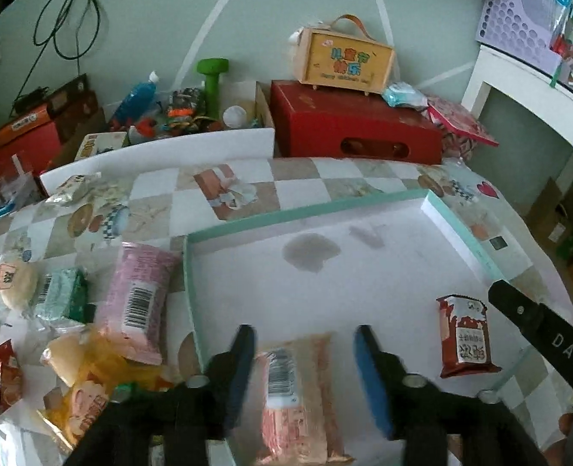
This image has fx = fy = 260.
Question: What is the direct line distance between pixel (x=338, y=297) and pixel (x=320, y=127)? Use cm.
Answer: 31

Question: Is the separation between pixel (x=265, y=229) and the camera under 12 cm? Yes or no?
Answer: no

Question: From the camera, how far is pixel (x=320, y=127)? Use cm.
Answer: 42

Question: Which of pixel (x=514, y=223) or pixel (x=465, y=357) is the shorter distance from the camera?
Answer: pixel (x=465, y=357)

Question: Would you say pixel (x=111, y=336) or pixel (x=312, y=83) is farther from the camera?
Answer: pixel (x=312, y=83)

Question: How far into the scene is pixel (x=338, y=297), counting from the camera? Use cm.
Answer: 22

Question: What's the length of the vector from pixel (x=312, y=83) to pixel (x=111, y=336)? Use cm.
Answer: 56

